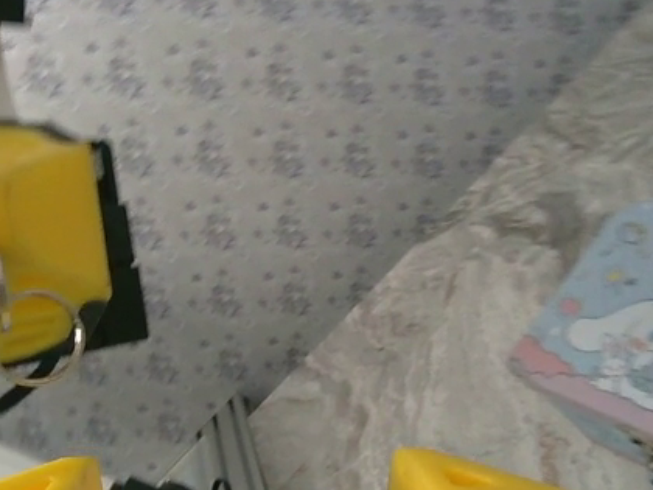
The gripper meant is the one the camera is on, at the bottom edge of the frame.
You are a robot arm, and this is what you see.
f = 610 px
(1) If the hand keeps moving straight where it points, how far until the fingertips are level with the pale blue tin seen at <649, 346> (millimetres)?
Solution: 172
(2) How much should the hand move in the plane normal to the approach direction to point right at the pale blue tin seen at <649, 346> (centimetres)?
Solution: right by 19.7 and down by 9.3
